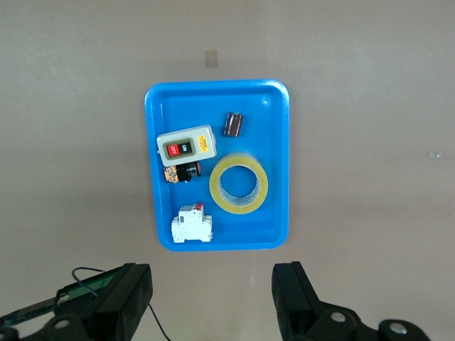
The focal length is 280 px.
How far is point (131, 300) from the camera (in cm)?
13.3
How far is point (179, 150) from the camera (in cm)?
49.2
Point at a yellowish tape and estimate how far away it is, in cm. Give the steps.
Position in the image: (236, 205)
Edges: (238, 153), (238, 214)
Size in the image = 214 - 153 = 61 px
Real size ~ 11.5 cm
Distance from the camera = focal length * real size / size in the image = 280 * 11.5 / 61 = 52.8 cm
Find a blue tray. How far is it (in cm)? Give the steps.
Position in the image: (175, 106)
Edges: (216, 81), (221, 249)
Size in the image = sqrt((221 - 216)**2 + (249 - 81)**2) = 168 px
Real size ~ 32.9 cm
Distance from the camera = focal length * real size / size in the image = 280 * 32.9 / 168 = 54.8 cm
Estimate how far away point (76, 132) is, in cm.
54.0
